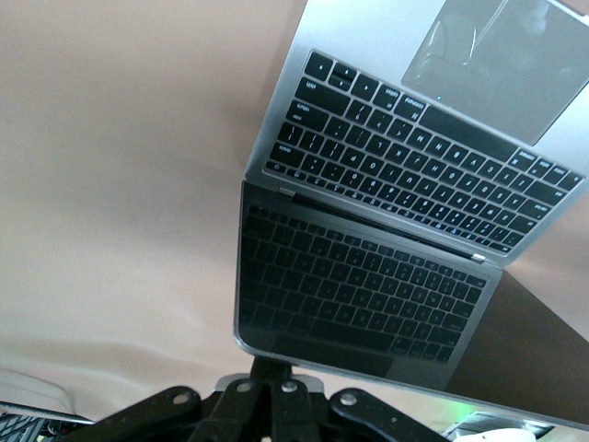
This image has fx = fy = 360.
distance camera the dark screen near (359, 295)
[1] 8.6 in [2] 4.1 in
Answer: 1
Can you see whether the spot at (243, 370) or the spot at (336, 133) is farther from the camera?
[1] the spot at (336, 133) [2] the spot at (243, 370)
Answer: 2
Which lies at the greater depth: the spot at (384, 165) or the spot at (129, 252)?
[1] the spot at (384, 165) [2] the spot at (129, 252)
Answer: 2
